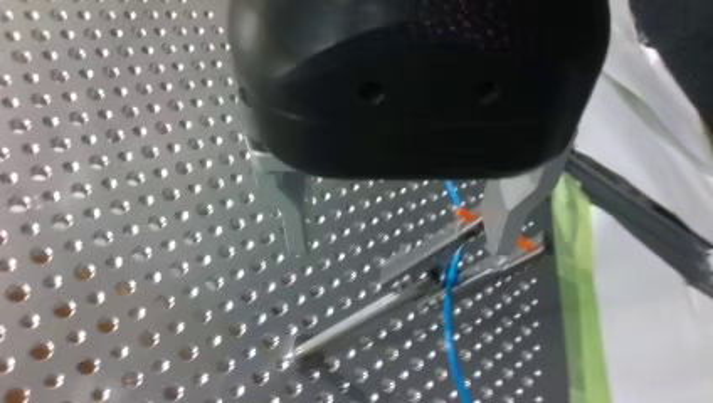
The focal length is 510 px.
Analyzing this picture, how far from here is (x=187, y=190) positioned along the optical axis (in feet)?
0.974

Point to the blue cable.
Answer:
[449,311]

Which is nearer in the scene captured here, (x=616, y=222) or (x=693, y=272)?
(x=616, y=222)

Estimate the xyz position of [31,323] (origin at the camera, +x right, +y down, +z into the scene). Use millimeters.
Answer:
(-147, 47, 228)

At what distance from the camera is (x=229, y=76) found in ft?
1.156

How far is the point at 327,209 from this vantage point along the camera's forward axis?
0.347 metres

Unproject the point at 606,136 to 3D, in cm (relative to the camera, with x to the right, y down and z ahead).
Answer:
(30.4, -10.1, 63.9)

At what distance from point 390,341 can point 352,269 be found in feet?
0.173

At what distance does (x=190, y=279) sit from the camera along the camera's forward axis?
275 millimetres

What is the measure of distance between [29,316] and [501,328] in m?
0.303

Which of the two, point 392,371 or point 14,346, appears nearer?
point 14,346

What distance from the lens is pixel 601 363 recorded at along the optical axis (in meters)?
0.436

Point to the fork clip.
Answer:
(507, 262)

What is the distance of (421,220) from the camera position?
15.49 inches

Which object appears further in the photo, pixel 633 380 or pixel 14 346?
pixel 633 380

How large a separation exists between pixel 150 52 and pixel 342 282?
19.2cm

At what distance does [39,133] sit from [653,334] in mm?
533

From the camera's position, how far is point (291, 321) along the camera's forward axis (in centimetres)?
29.6

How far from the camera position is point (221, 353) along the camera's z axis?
266 millimetres
